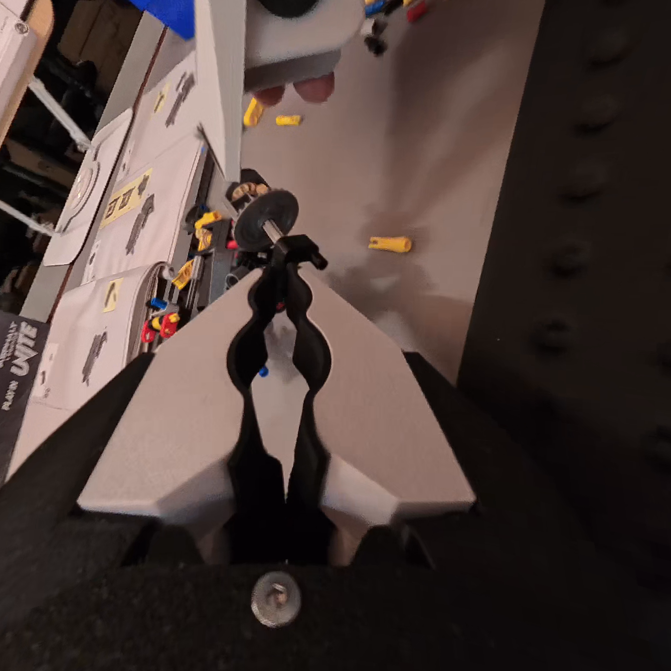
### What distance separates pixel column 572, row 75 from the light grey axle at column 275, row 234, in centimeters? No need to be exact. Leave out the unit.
10

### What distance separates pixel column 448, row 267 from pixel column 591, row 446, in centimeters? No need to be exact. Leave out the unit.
8

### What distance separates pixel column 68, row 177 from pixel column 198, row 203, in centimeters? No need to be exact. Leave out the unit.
236

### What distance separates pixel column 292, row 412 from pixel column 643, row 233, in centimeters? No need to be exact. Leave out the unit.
14

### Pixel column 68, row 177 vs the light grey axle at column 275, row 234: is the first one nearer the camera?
no

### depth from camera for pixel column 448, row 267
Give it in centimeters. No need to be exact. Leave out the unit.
16

